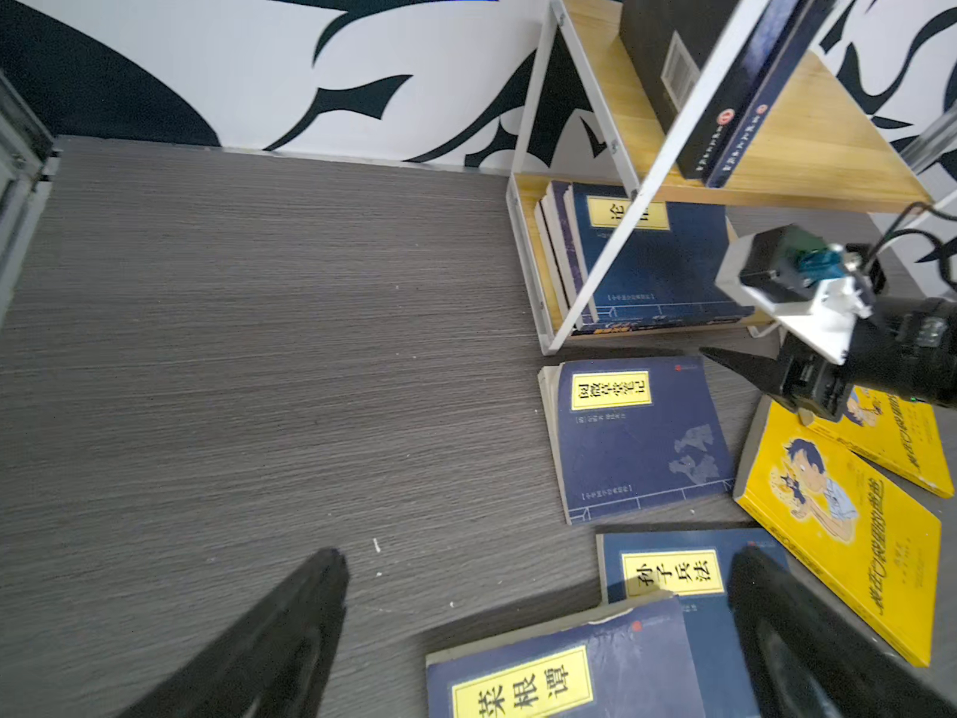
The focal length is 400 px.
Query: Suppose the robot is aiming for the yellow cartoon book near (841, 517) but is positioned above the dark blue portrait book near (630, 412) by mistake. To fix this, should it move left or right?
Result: Right.
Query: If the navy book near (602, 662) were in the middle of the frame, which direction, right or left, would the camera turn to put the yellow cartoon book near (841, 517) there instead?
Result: Right.
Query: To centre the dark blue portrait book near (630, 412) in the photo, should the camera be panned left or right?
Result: Right.
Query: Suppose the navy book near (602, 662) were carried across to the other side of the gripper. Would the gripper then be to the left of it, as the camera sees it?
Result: No.
